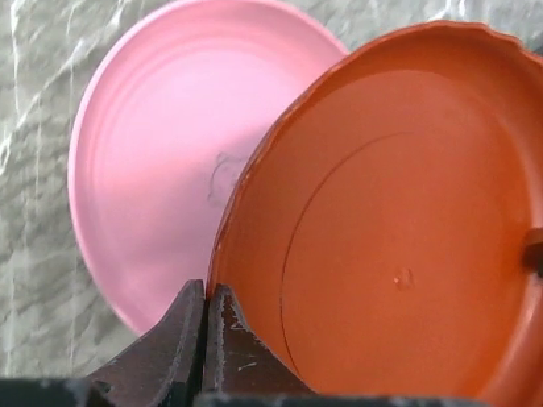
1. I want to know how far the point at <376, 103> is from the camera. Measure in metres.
It's roughly 0.170 metres from the lens.
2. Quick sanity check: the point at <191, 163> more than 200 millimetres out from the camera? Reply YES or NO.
YES
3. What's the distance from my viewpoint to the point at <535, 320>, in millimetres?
That's 224 millimetres.
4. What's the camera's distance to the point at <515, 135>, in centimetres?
That's 20.6 centimetres.
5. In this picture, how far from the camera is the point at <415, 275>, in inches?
Looks like 7.5 inches.
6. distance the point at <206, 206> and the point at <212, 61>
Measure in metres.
About 0.079 metres, straight-line.
